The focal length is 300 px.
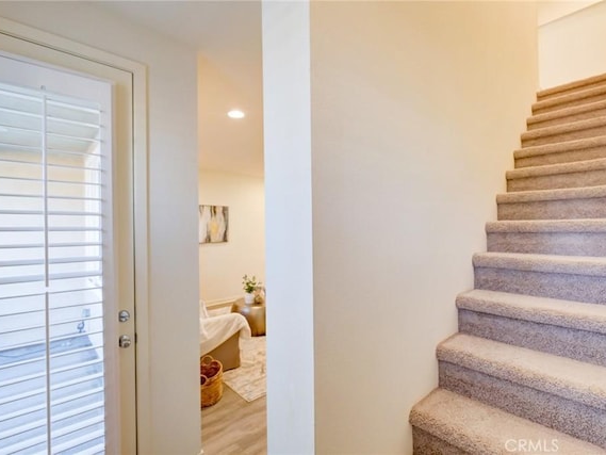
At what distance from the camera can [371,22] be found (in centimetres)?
99

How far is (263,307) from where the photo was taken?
465 cm

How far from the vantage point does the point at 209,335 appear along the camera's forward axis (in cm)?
315

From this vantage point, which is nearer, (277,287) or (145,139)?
(277,287)

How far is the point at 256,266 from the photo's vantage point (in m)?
6.44

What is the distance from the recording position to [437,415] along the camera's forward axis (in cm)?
114

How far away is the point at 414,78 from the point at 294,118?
2.13ft

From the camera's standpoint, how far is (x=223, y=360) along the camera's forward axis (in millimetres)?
3349

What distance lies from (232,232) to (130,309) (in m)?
4.52

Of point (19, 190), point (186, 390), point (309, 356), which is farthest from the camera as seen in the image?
point (186, 390)

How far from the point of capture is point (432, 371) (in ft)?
4.22

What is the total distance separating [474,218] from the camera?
165cm

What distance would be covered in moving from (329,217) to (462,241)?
1002 millimetres

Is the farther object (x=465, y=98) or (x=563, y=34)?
(x=563, y=34)

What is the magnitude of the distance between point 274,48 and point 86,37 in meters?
1.15

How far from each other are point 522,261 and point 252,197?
5.43 metres

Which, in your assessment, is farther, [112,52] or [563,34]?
[563,34]

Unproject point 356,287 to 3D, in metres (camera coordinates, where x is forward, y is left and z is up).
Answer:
(0.93, -0.16, -0.18)

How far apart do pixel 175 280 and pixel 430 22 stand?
5.91ft

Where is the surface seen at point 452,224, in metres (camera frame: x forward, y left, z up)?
(1.44, -0.69, 0.01)

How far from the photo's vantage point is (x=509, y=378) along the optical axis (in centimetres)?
113

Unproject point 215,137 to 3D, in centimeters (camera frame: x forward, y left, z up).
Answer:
(366, 107, 109)

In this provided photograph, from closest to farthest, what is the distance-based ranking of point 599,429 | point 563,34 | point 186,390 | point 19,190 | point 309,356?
point 309,356 → point 599,429 → point 19,190 → point 186,390 → point 563,34
